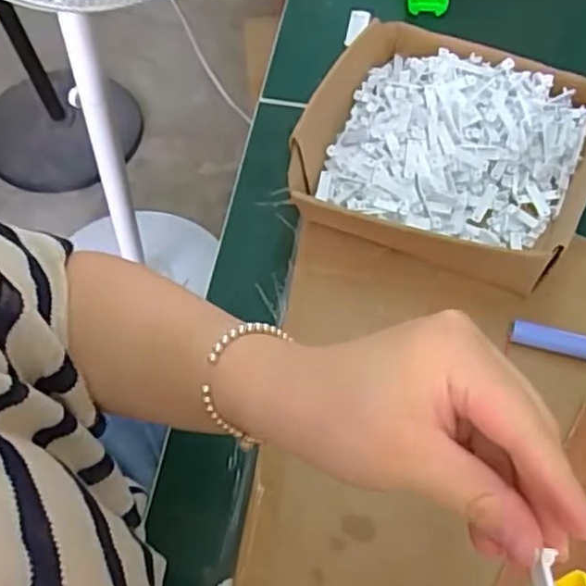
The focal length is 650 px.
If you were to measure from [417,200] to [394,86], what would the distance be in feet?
0.393

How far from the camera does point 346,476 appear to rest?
9.72 inches

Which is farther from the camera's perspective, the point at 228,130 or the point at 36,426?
the point at 228,130

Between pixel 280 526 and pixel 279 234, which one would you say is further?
pixel 279 234

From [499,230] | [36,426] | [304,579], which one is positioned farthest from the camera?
[499,230]

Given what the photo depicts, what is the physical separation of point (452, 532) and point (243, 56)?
146.4cm

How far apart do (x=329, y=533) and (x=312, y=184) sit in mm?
280

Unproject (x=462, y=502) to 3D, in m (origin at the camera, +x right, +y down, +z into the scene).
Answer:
(0.059, 0.073, 0.221)

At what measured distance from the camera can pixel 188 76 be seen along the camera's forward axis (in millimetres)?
1693

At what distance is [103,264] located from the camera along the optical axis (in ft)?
1.249

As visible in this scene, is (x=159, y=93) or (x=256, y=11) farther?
(x=159, y=93)

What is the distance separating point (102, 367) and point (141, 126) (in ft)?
4.536

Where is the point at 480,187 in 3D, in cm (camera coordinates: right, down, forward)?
(16.5, -9.2, 56.7)

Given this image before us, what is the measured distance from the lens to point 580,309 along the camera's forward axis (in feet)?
1.695

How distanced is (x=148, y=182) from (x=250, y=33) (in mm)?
435

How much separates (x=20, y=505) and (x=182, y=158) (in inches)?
54.12

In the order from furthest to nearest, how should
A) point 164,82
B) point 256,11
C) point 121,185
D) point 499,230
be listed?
1. point 164,82
2. point 256,11
3. point 121,185
4. point 499,230

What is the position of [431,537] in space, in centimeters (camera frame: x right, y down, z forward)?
(9.3, 16.4, 42.2)

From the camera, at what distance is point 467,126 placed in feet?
1.883

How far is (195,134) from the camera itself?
5.474 ft

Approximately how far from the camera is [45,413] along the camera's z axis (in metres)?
0.331

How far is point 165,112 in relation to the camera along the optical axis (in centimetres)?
167.7

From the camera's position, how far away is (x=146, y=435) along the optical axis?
22.48 inches
